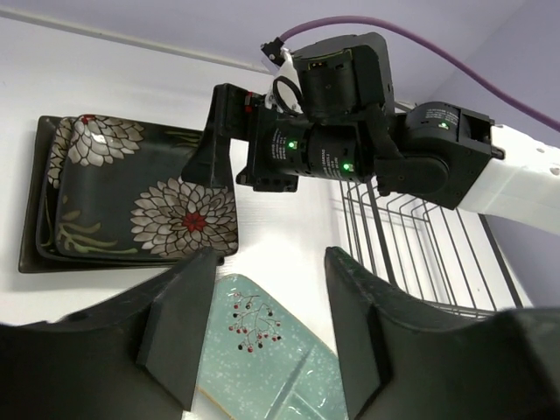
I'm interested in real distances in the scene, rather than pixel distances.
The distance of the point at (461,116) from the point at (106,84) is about 48.4 cm.
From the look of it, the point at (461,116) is 28.0 cm from the camera.
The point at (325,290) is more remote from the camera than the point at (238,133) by 15.7 cm.
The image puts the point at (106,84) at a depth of 50.8 cm.
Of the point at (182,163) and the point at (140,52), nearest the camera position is the point at (182,163).
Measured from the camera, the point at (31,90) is 44.6 cm away.
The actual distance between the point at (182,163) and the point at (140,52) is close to 26.0 cm.
